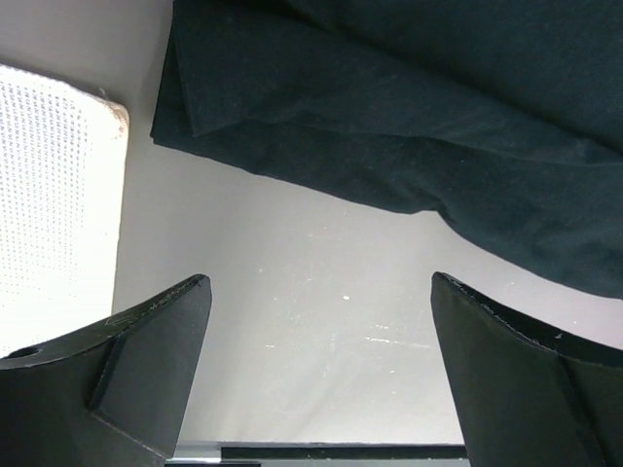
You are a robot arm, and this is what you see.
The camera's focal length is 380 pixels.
hey which is further back, the spot at pixel (235, 340) or the spot at pixel (324, 377)
Answer in a sentence.
From the camera's viewpoint, the farther of the spot at pixel (235, 340) and the spot at pixel (324, 377) is the spot at pixel (324, 377).
I want the depth gap: how far behind the spot at pixel (465, 357) is the spot at pixel (450, 248) in meters? Answer in a sentence.
With the spot at pixel (465, 357) set to zero depth, the spot at pixel (450, 248) sits at 0.143 metres.
If you measured from the camera, would the spot at pixel (350, 450) or the spot at pixel (47, 198) be closer? Answer in a sentence.
The spot at pixel (350, 450) and the spot at pixel (47, 198) differ in depth, and the closer of them is the spot at pixel (47, 198).
please estimate depth for the spot at pixel (129, 138)
(in meters) Answer in a sentence.
The distance from the camera to the spot at pixel (129, 138) is 0.178 metres.
